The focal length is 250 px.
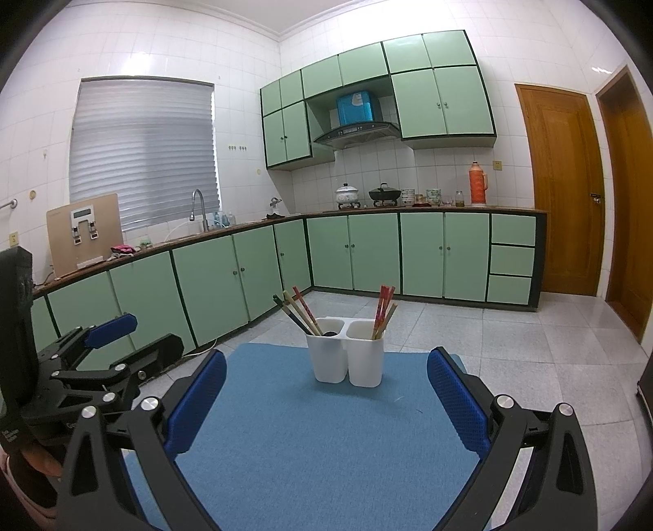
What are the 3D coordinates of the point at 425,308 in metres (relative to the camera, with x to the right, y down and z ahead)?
(0.785, 0.240, 1.882)

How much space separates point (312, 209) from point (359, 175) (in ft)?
2.437

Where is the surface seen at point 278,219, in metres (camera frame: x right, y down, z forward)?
(-0.418, -0.513, 2.125)

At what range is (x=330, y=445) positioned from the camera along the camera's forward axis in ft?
1.101

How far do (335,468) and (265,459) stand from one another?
0.112 meters

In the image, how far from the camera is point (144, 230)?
1.567m

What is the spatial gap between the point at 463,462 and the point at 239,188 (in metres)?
2.636

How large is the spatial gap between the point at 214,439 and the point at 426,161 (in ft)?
8.321

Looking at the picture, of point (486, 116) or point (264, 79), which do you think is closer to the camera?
point (486, 116)

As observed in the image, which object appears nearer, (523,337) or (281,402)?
(281,402)

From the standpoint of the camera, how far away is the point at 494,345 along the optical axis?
1248 millimetres

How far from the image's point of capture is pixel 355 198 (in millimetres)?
2325

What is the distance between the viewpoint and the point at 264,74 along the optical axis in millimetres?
2310

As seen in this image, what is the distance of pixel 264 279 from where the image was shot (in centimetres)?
200.7

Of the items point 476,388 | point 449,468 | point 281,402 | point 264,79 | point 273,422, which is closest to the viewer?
point 476,388

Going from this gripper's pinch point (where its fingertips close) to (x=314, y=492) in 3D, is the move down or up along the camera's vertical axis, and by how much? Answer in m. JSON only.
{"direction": "down", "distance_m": 0.257}

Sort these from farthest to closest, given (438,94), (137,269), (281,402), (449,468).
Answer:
(438,94) → (137,269) → (281,402) → (449,468)

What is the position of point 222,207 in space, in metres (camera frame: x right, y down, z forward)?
(-1.001, -0.676, 2.188)

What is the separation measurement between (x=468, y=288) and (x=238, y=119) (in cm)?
275.1

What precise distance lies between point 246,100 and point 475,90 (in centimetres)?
231.5

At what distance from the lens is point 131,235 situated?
58.00 inches

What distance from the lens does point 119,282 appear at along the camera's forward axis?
1.052 meters

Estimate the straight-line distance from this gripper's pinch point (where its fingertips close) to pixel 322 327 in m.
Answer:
0.391

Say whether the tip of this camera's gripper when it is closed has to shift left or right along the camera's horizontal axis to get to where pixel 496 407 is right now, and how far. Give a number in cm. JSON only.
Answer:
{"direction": "right", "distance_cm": 6.0}

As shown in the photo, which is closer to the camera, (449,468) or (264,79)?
(449,468)

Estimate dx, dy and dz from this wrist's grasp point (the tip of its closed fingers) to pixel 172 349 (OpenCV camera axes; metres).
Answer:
(-0.097, 0.008, 0.001)

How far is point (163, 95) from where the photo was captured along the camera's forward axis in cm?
141.7
